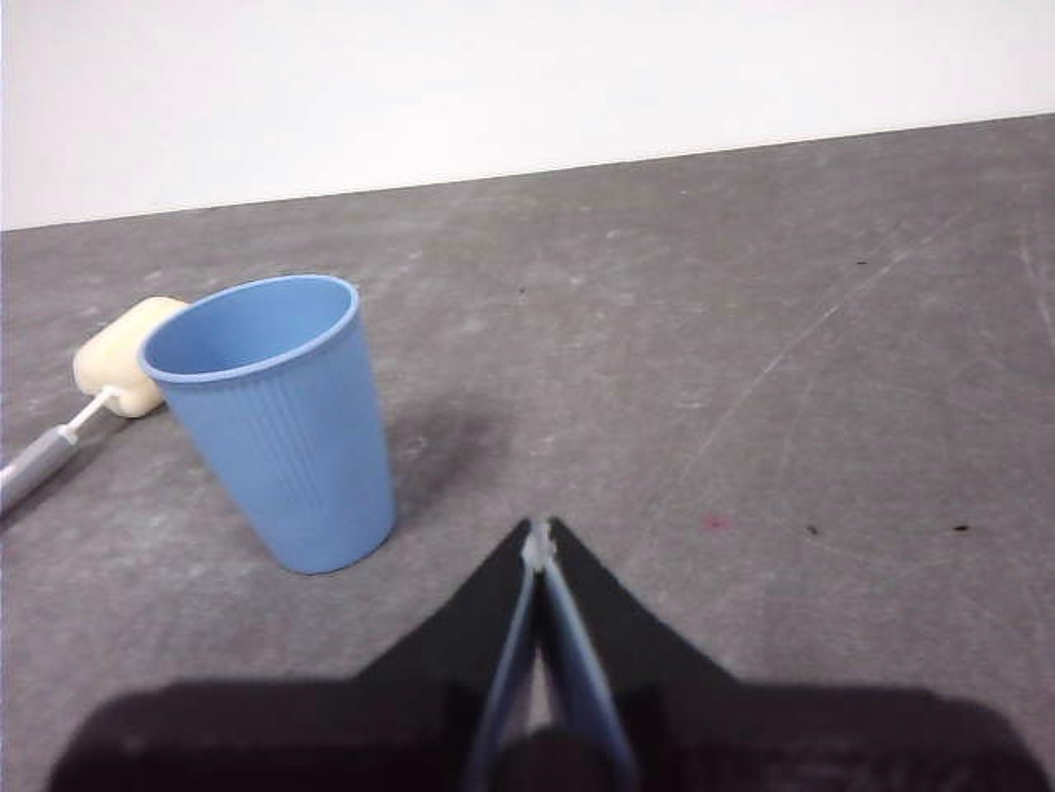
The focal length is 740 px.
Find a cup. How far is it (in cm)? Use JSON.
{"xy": [284, 418], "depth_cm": 26.4}
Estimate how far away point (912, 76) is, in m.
0.636
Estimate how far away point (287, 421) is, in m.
0.265
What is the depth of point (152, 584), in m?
0.326
